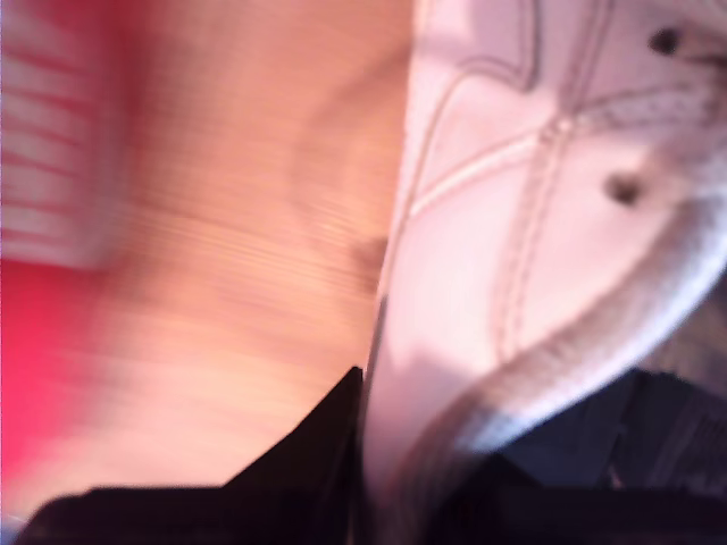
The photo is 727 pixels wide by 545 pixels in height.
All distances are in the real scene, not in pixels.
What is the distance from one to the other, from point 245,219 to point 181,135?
34mm

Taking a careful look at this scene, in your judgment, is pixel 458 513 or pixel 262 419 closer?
pixel 458 513

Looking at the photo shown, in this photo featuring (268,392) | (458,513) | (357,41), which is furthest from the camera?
(268,392)

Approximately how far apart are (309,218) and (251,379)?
6.8cm

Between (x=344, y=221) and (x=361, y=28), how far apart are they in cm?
5.7

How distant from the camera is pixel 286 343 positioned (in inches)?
7.32

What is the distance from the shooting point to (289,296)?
0.180 metres

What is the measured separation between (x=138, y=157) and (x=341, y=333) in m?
0.091

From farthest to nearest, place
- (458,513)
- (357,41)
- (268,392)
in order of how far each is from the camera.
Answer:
1. (268,392)
2. (357,41)
3. (458,513)

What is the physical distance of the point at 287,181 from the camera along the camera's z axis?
16.8 centimetres

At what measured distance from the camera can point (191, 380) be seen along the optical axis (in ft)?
0.659

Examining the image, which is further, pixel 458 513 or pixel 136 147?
pixel 136 147

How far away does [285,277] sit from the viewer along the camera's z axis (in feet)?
0.585

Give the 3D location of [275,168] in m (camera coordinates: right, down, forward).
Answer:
(-0.031, -0.034, 0.167)

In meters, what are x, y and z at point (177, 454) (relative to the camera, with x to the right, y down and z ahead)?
(-0.079, 0.075, 0.213)

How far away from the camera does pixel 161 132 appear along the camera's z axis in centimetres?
17.3

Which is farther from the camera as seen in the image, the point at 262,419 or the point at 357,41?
the point at 262,419

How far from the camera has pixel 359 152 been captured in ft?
0.523

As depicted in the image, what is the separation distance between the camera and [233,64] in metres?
0.160

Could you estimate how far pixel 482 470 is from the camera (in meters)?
0.080

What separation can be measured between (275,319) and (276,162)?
0.055 metres

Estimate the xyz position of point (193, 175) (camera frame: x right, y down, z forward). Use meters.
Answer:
(-0.060, -0.033, 0.175)

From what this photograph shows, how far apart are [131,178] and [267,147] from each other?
0.167 ft
